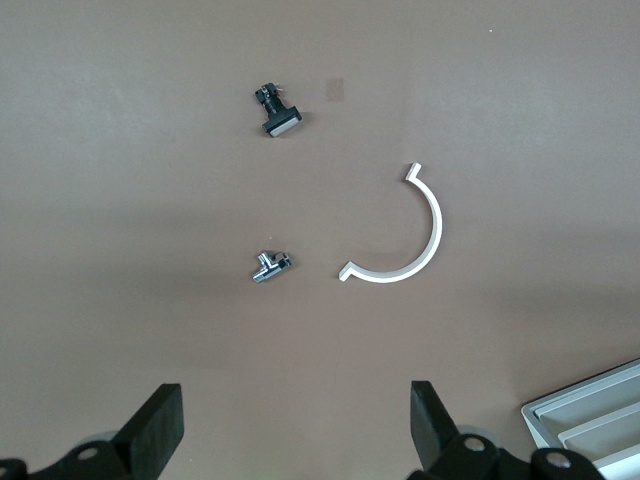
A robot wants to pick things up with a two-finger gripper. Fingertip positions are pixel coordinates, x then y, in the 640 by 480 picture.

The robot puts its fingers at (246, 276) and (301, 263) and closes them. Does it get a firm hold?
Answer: Yes

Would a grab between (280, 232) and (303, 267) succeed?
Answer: No

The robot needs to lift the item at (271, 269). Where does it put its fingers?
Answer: [[259, 246], [279, 278]]

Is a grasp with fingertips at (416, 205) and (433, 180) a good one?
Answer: Yes

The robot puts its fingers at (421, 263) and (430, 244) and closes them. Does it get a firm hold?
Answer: No

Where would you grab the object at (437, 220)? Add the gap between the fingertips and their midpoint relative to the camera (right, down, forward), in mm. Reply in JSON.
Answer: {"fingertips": [[416, 248], [434, 259]], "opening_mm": 31, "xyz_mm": [148, 14, 559]}

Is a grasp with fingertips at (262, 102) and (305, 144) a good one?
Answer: No

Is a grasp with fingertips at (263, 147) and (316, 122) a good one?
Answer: No

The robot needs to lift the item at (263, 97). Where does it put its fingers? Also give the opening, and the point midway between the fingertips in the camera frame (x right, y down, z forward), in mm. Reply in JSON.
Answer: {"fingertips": [[253, 131], [298, 94]], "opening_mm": 78, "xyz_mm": [-64, -177, 521]}

